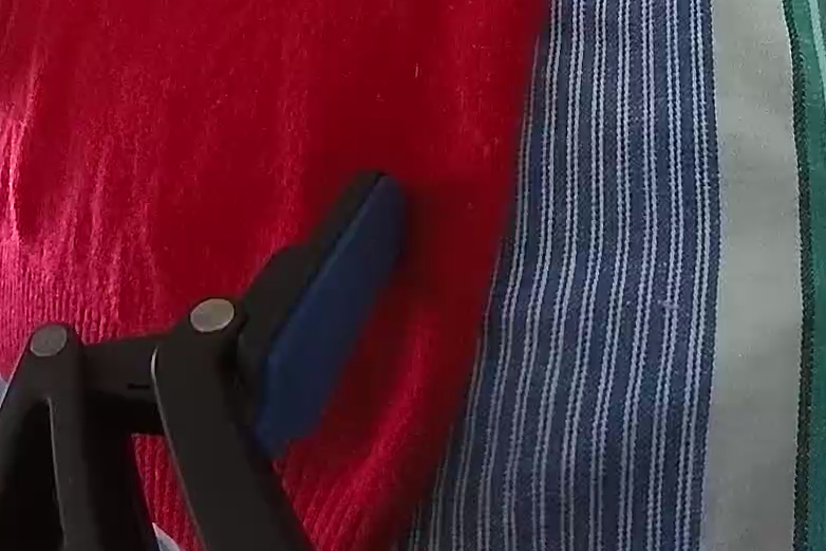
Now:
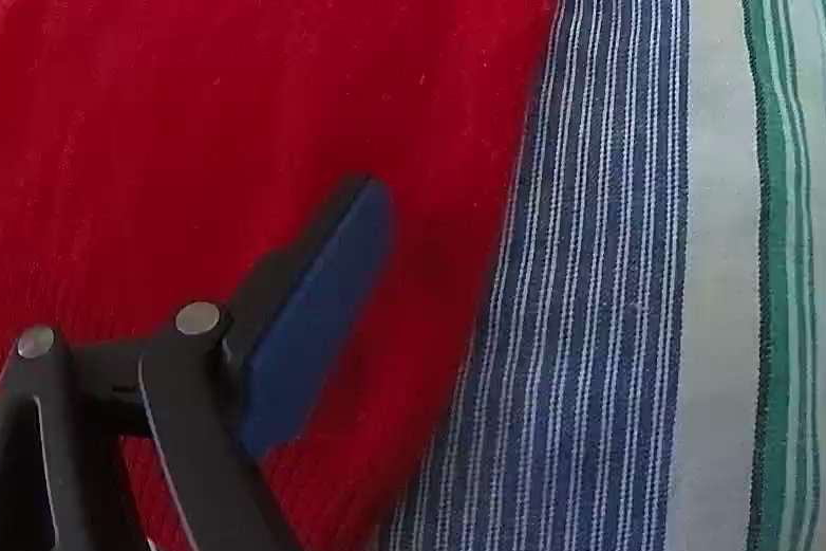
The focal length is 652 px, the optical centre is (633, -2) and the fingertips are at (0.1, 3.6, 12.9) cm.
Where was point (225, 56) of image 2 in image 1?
[228, 72]
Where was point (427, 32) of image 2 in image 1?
[417, 17]
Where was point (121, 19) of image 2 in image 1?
[139, 53]
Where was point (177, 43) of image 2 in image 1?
[187, 67]
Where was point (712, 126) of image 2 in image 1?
[742, 94]
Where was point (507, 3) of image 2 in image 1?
out of view
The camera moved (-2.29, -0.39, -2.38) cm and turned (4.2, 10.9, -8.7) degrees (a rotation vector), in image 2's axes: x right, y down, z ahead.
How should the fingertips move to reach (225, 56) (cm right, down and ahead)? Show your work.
In image 1: (228, 72)
Lens distortion: noticeable, but triangulation still works here
Without the rotation = (228, 72) rotated by (-4.2, -10.9, 8.7) degrees = (14, 53)
Shift in x = 14 - 225 = -211 px
Pixels from centre = 14 - 633 = -619 px
Depth = (focal length · move right - pixels from centre · move ahead) / shift = (652 · (-2.29) - (-619) · (-2.38)) / (-211) = (-1493.08 - 1473.22) / (-211) = -2966.3 / (-211) = 14.1 cm
Right of the camera ≈ -10.4 cm
Down from the camera ≈ 1.4 cm
From the fingertips = (right, down, depth) - fingertips = (-10.4, 1.4, 14.1) - (0.1, 3.6, 12.9) = (-10.5, -2.2, 1.2) cm
Between the fingers? no
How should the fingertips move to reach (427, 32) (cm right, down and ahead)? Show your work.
In image 1: (417, 17)
Lens distortion: small
Without the rotation = (417, 17) rotated by (-4.2, -10.9, 8.7) degrees = (263, 23)
Shift in x = 263 - 427 = -164 px
Pixels from centre = 263 - 633 = -370 px
Depth = (focal length · move right - pixels from centre · move ahead) / shift = (652 · (-2.29) - (-370) · (-2.38)) / (-164) = (-1493.08 - 880.6) / (-164) = -2373.68 / (-164) = 14.5 cm
Right of the camera ≈ -4.8 cm
Down from the camera ≈ 0.8 cm
From the fingertips = (right, down, depth) - fingertips = (-4.8, 0.8, 14.5) - (0.1, 3.6, 12.9) = (-4.9, -2.8, 1.6) cm
Between the fingers? no
